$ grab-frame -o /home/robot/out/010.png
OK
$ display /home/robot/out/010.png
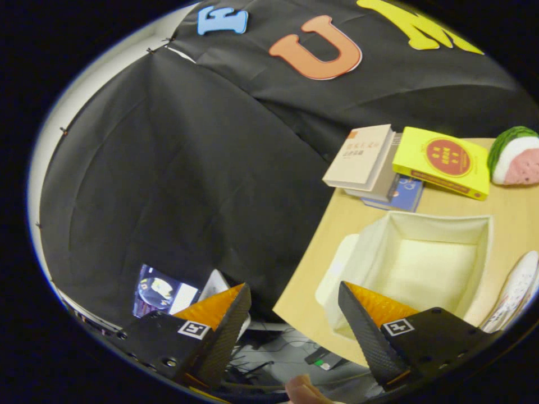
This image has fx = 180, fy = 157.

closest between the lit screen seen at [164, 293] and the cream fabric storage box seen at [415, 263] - The cream fabric storage box.
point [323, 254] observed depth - 515 mm.
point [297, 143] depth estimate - 884 mm.
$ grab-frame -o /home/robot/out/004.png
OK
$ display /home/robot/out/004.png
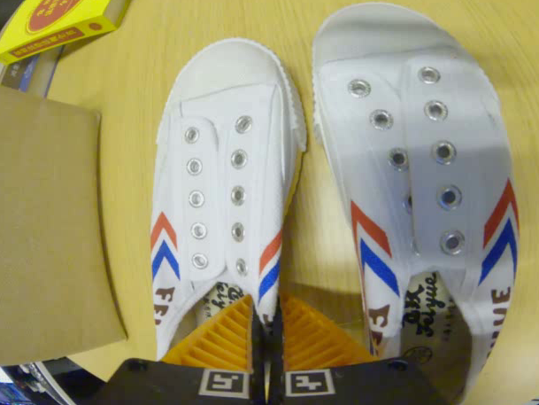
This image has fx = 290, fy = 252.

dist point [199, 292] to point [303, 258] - 62 mm.
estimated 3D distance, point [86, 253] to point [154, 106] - 163 mm.
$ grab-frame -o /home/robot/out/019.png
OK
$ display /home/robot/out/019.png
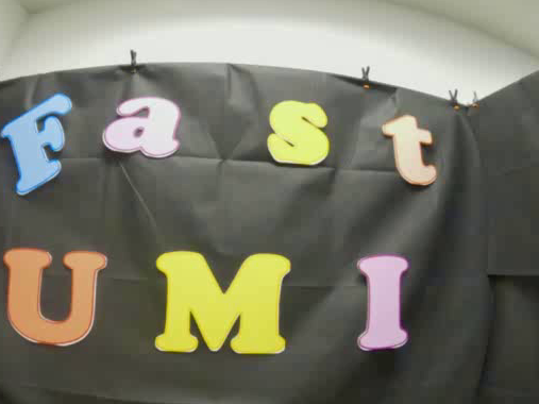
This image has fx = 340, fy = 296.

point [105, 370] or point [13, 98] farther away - Point [13, 98].
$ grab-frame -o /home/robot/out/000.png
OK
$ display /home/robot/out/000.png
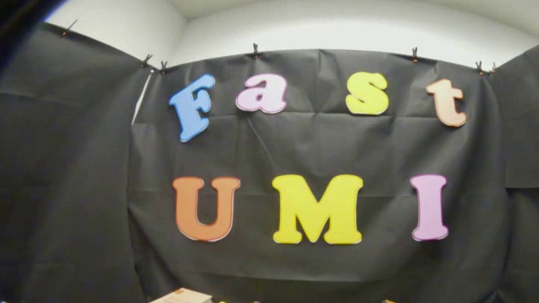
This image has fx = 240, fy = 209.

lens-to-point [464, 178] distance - 744 mm.
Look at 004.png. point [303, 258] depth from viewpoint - 159 mm.
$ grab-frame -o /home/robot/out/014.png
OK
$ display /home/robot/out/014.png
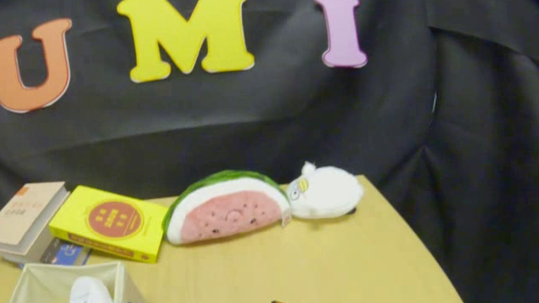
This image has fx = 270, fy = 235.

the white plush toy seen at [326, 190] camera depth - 628 mm.
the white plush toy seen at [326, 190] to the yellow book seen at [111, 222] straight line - 504 mm.
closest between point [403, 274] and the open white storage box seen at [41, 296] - The open white storage box seen at [41, 296].
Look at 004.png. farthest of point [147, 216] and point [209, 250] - Point [147, 216].
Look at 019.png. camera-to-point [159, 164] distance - 938 mm.
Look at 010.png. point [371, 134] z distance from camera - 496 mm.
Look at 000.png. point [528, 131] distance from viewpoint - 559 mm.
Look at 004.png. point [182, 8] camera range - 215 mm.
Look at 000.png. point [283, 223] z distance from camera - 881 mm.
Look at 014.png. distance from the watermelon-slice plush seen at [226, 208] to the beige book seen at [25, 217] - 494 mm.
